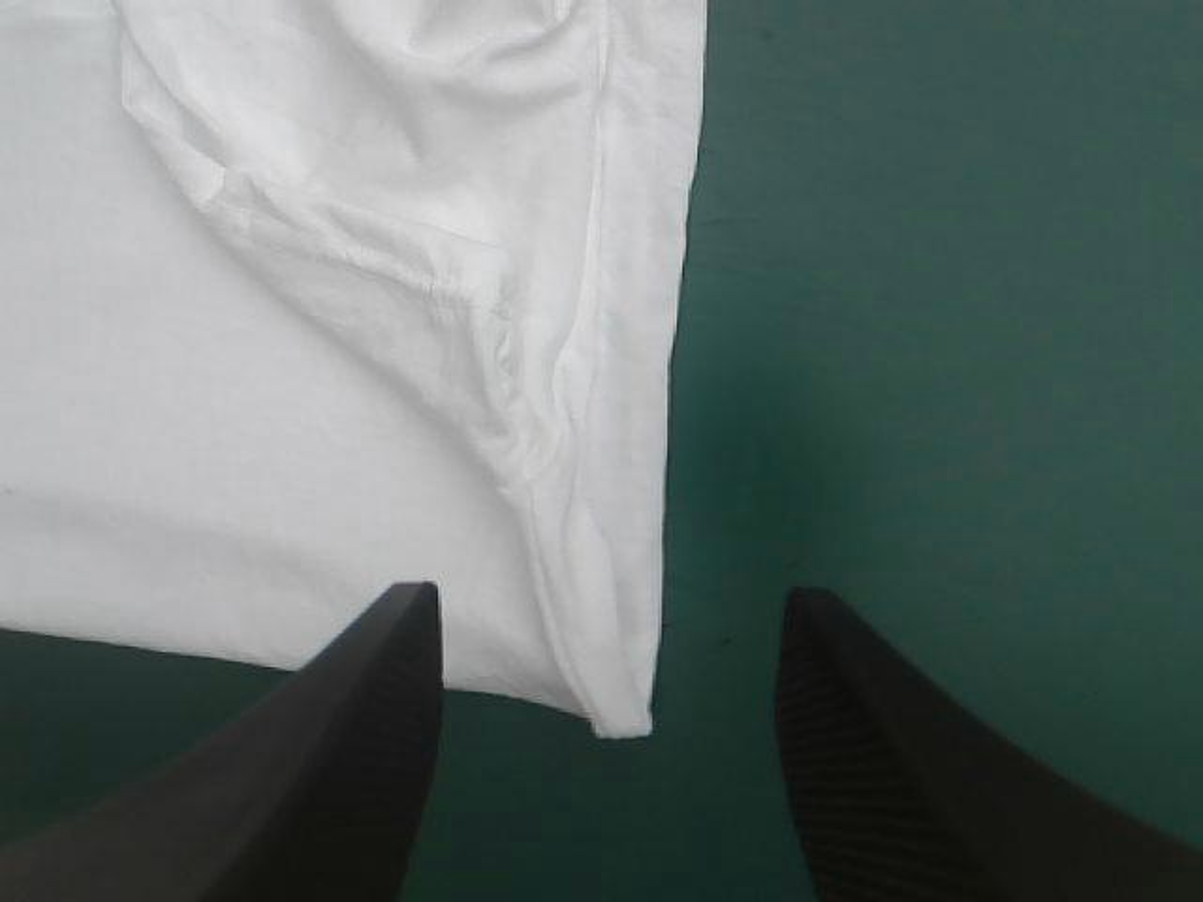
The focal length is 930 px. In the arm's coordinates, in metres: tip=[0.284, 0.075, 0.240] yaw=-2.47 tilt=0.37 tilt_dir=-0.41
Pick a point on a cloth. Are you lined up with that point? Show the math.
Cloth: pixel (361, 376)
Going straight down, the gripper lands at: (696, 497)
Gap right in the image ≈ -0.103 m
Gap up in the image ≈ 0.034 m
Image right, in the arm's axes = (cos(yaw), sin(yaw)) = (cos(-2.47), sin(-2.47)) = (-0.783, -0.622)
Image up, in the arm's axes = (-sin(yaw), cos(yaw)) = (0.622, -0.783)
Move = gap right × image right + gap up × image up = -0.103 × (-0.783, -0.622) + 0.034 × (0.622, -0.783) = (0.102, 0.037) m
Goal = tip + move = (0.284, 0.075) + (0.102, 0.037) = (0.386, 0.112) m
Length of the move = √(0.102² + 0.037²) = 0.109 m
Lined up (within 0.02 m)? 0.109 ≥ 0.02, so no
